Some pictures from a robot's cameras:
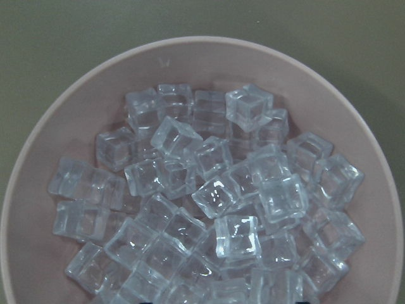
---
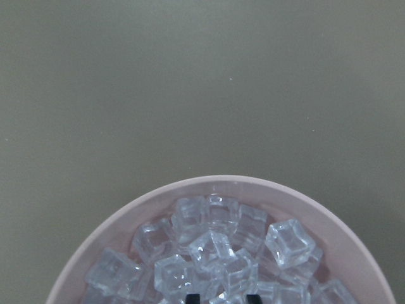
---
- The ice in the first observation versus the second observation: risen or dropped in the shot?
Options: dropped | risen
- risen
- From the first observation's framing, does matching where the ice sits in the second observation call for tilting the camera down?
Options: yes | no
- no
